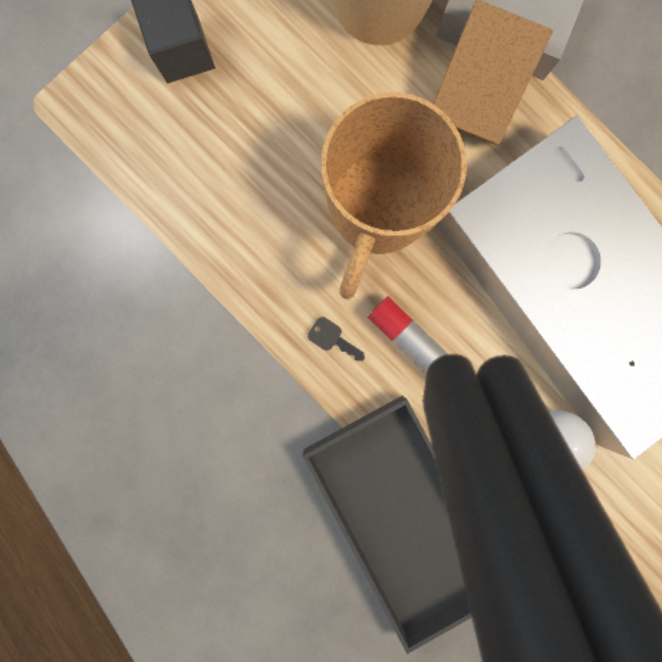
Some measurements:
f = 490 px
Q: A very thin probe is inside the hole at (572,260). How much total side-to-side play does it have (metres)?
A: Approximately 0.037 m
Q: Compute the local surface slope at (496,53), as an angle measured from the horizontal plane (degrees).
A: Approximately 25°
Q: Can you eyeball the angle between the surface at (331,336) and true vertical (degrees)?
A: Approximately 89°
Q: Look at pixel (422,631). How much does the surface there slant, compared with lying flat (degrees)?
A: Approximately 88°
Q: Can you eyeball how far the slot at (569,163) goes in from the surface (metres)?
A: Approximately 0.004 m
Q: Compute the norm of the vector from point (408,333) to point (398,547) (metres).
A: Approximately 0.147 m
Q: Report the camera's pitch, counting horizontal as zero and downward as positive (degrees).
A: Approximately 89°
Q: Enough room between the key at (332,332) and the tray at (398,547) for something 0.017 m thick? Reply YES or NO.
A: YES
